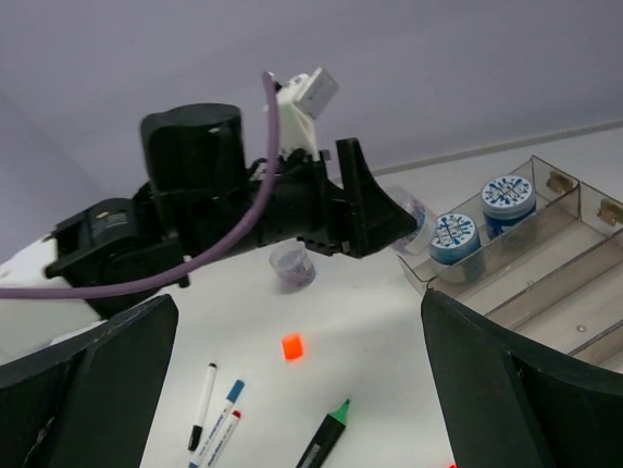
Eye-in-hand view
Give me the range from the camera to the spot at column 188, row 253. Measure in millimeters. Just the number.
=> 325
Give me the range from the camera to the spot at column 347, row 112. Measure in millimeters. Just the number.
=> 750
Give me the range from the camera to the spot at column 302, row 19. Measure in millimeters. Just the number.
=> 649
Give me the range from the camera to the spot at column 530, row 395. Measure in millimeters. Just the number.
=> 75
Give me the range from the camera to the spot at column 263, row 100. Measure in millimeters. Just the number.
=> 767
Give me the range from the camera to the spot at column 52, row 133. Measure in millimeters. Just the number.
=> 935
